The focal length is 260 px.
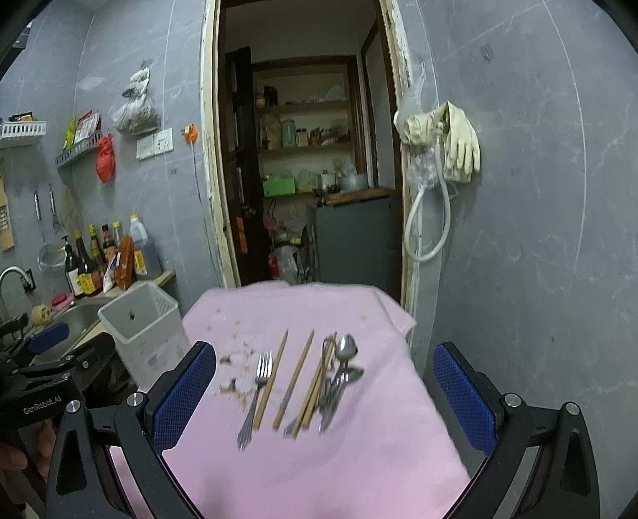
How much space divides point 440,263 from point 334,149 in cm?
153.0

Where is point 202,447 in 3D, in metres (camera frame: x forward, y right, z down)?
(0.249, -0.157, 0.247)

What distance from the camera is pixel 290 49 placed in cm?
162.7

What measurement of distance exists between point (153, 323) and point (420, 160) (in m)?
0.802

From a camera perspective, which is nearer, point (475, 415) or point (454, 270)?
point (475, 415)

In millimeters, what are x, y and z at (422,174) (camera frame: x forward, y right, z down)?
(737, 325, -271)

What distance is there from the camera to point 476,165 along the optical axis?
0.596 metres

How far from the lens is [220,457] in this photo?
237mm

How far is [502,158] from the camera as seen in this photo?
50.4 centimetres

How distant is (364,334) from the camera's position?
47.7 centimetres

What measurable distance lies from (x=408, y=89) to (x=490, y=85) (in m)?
0.335

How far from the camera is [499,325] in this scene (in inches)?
22.87

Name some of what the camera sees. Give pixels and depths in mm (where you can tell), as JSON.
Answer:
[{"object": "fork", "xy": [257, 390], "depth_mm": 354}, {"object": "holder", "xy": [141, 323]}, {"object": "grey tiled wall", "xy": [529, 240], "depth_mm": 455}]

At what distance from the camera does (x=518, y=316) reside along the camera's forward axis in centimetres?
49.9

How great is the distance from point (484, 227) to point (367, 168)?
1478mm

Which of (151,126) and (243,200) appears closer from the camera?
(151,126)

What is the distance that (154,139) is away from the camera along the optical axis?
2.450ft

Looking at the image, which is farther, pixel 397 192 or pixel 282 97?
pixel 282 97
